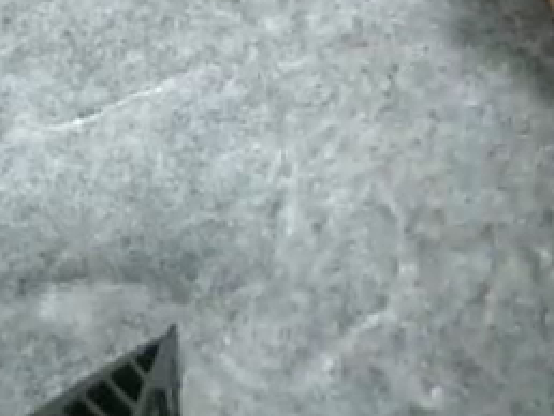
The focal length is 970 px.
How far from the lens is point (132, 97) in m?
0.208

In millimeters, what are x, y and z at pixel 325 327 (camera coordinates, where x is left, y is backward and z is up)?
(-10, -199, -24)

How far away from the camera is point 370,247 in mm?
206

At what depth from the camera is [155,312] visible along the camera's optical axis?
0.194 metres

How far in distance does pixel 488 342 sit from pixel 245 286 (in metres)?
0.052

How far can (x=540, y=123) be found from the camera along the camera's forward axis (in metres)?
0.222

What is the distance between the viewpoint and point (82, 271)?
0.194 metres

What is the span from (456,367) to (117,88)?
0.303 feet

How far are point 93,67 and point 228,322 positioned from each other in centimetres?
6.3

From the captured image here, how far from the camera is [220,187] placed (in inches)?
8.05

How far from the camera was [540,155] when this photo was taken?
0.219 meters

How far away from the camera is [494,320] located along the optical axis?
205mm

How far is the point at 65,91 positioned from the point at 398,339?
88 millimetres

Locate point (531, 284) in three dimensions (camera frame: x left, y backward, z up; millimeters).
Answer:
(-54, -209, -16)

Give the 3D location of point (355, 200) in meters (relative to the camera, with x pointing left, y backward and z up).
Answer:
(-0.017, -0.209, 0.002)

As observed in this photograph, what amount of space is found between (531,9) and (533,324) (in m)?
0.076

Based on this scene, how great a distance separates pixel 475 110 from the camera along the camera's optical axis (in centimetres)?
22.0
